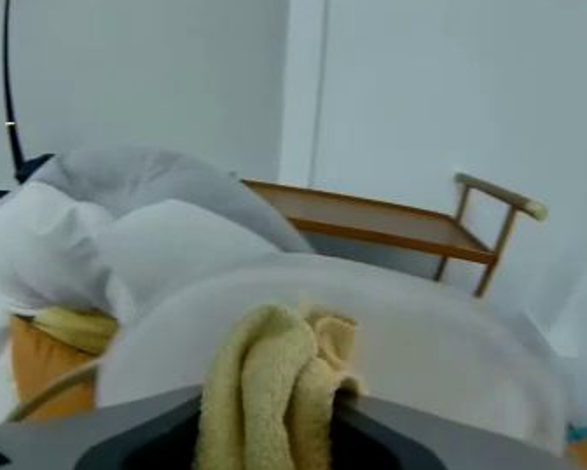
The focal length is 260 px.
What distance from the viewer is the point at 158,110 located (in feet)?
3.254

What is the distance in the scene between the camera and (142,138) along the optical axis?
1050 millimetres

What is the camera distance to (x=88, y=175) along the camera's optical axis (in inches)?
11.43

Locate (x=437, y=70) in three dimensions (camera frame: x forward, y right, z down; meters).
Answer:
(0.662, 0.417, -0.476)

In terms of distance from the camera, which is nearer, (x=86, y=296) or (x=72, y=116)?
(x=86, y=296)

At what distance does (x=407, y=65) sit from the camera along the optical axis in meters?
0.672

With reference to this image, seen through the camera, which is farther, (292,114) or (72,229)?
(292,114)

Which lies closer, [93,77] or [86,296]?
[86,296]

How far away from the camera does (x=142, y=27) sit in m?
0.853

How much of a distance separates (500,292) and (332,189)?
0.748m

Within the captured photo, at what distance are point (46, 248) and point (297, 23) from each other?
0.811 m

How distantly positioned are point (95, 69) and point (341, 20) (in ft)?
3.598

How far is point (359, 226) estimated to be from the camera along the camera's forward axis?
0.570 m

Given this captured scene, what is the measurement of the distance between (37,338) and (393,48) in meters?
1.031

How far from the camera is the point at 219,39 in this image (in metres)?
0.855

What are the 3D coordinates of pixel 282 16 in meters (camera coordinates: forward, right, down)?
(0.800, -0.027, -0.773)

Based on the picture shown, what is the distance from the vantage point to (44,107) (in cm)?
103.9

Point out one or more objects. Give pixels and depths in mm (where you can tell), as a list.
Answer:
- cloth (268,435)
- wooden trolley (402,229): 582 mm
- white seat (428,341)
